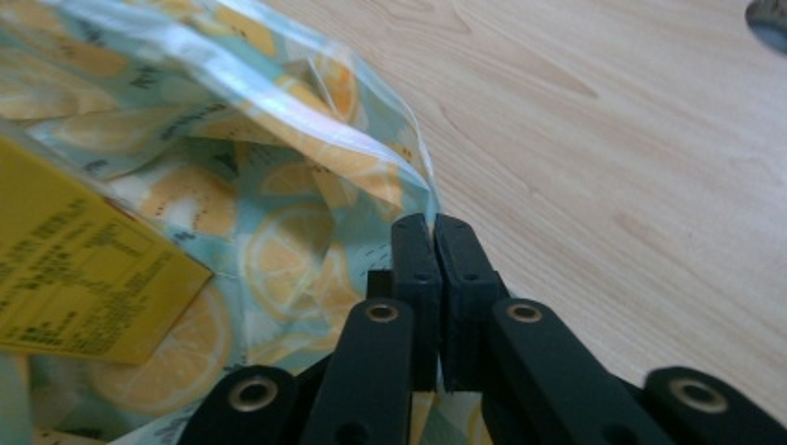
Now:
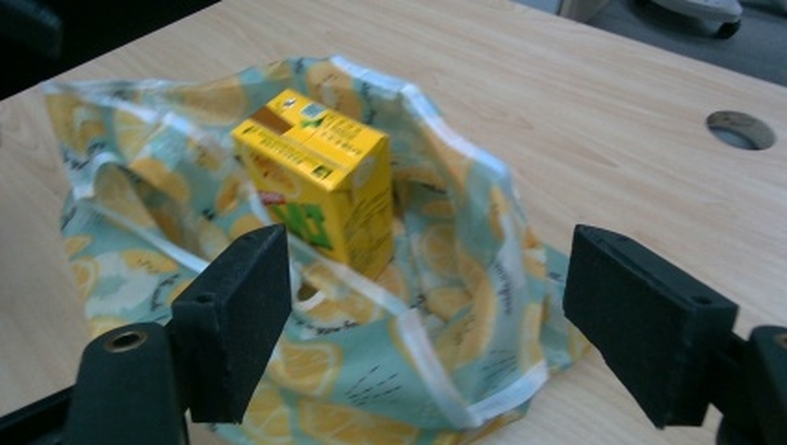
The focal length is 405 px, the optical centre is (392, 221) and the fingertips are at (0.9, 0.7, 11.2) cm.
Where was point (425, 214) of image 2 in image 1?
[267, 193]
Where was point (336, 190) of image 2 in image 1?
out of view
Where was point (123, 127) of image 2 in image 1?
out of view
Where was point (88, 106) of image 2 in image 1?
out of view
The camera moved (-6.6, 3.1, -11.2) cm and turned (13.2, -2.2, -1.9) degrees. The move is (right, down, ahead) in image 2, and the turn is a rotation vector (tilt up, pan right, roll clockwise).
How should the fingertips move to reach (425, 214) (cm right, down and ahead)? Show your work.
Match in image 1: (267, 193)
Lens distortion: small
With the camera's turn undone = (267, 193) rotated by (-13.2, 2.2, 1.9) degrees = (282, 283)
Disparity in x = 282 - 425 = -143 px
Pixels from centre = 282 - 392 = -110 px
Depth = (focal length * move right - pixels from centre * move ahead) / disparity = (405 * (-6.6) - (-110) * (-11.2)) / (-143) = (-2673 - 1232) / (-143) = -3905 / (-143) = 27.3 cm
Right of the camera = (x - centre x) * depth / focal length = (425 - 392) * 27.3 / 405 = 2.2 cm
Down from the camera = (y - centre y) * depth / focal length = (214 - 221) * 27.3 / 405 = -0.5 cm
Offset = (right, down, depth) - fingertips = (2.2, -0.5, 27.3) - (0.9, 0.7, 11.2) = (1.3, -1.2, 16.1) cm
Would the fingertips close on that exact spot? no
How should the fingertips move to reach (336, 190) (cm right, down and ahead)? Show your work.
Match in image 1: out of view, so can't triangulate
Depth by eye: about 16.8 cm
Right of the camera = (x - centre x) * depth / focal length = (336 - 392) * 16.8 / 405 = -2.3 cm
Down from the camera = (y - centre y) * depth / focal length = (190 - 221) * 16.8 / 405 = -1.3 cm
Offset = (right, down, depth) - fingertips = (-2.3, -1.3, 16.8) - (0.9, 0.7, 11.2) = (-3.2, -2.0, 5.6) cm
Would the fingertips close on that exact spot? no
